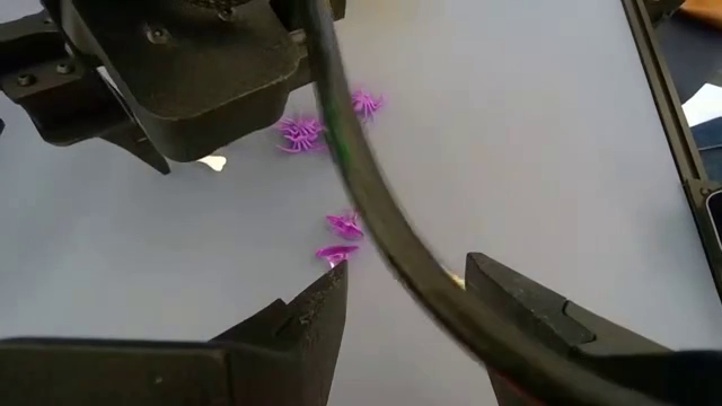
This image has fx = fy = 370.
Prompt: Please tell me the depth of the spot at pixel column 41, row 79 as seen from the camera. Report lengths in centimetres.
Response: It's 12.5 centimetres away.

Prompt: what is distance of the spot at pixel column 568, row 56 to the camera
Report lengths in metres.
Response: About 0.290 metres from the camera.

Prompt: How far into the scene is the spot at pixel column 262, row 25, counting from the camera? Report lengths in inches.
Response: 4.1 inches from the camera.

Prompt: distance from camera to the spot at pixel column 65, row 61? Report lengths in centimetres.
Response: 13.0 centimetres.

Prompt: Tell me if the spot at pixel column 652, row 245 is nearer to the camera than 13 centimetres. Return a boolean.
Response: False

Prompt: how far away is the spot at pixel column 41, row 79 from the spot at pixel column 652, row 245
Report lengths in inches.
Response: Roughly 12.6 inches in a straight line.

